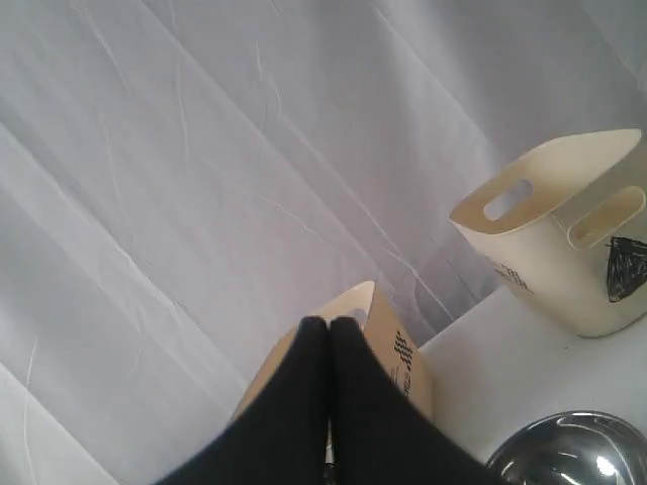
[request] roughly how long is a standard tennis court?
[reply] A standard tennis court is about 23.8 metres (78 feet) long.
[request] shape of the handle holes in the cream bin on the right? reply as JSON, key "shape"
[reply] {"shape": "oval"}
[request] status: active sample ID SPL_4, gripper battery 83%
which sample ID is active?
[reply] The active sample ID is SPL_4.
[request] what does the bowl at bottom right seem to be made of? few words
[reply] shiny metal
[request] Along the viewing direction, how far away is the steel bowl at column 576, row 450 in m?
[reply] around 0.332 m
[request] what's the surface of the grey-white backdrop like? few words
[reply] creased and wrinkled
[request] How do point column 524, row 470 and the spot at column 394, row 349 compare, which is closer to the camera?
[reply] point column 524, row 470
